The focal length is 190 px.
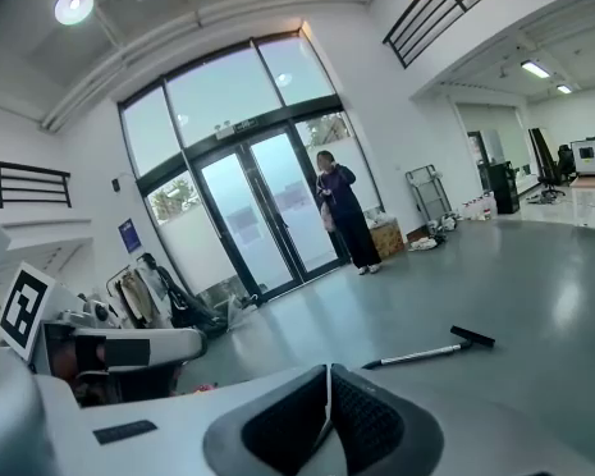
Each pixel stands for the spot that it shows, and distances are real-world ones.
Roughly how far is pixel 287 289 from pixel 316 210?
1.391m

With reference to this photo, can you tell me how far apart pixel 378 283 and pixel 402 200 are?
1685 millimetres

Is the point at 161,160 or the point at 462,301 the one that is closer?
the point at 462,301

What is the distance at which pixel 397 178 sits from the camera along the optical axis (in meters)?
2.948

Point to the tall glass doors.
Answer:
[261, 216]

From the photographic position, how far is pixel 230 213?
9.921 feet

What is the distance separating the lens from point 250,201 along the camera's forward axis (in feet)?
9.990

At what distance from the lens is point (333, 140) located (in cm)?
312.6

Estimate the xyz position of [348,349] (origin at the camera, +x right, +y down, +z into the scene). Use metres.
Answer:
(0.371, 0.839, 1.270)

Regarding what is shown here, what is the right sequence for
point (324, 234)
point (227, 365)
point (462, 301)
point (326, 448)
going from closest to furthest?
point (326, 448) < point (462, 301) < point (227, 365) < point (324, 234)

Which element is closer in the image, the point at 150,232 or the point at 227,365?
the point at 227,365

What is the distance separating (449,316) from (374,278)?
3.956 feet

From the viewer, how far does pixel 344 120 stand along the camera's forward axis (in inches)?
122.57

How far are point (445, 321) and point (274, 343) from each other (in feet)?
5.256

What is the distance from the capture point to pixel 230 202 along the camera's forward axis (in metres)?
3.017

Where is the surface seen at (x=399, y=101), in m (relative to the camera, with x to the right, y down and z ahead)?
(1.667, -2.474, 2.870)

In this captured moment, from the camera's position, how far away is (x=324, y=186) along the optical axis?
8.011 ft

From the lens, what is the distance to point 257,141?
2997 millimetres
